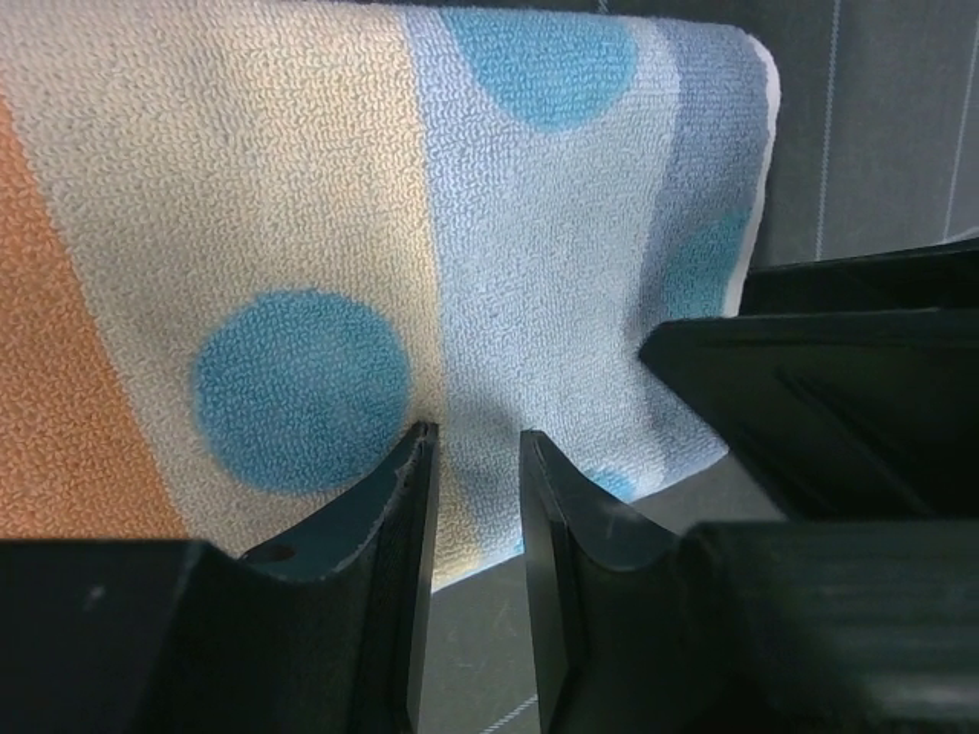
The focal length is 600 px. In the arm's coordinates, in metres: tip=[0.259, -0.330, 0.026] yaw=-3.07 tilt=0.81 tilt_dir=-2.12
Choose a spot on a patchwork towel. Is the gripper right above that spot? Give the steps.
Patchwork towel: pixel (303, 228)
Spot straight below the gripper: (477, 443)
Offset right in the image ≈ -0.041 m
Offset up in the image ≈ 0.052 m
Image right, in the arm's axes = (cos(yaw), sin(yaw)) = (cos(-3.07), sin(-3.07)) = (-0.997, -0.072)
Image up, in the arm's axes = (-sin(yaw), cos(yaw)) = (0.072, -0.997)
Move = offset right × image right + offset up × image up = -0.041 × (-0.997, -0.072) + 0.052 × (0.072, -0.997) = (0.045, -0.049) m
Target = tip + move = (0.259, -0.330) + (0.045, -0.049) = (0.304, -0.379) m
Distance to move = √(0.045² + (-0.049)²) = 0.067 m
Lined up (within 0.02 m)? 0.067 ≥ 0.02, so no
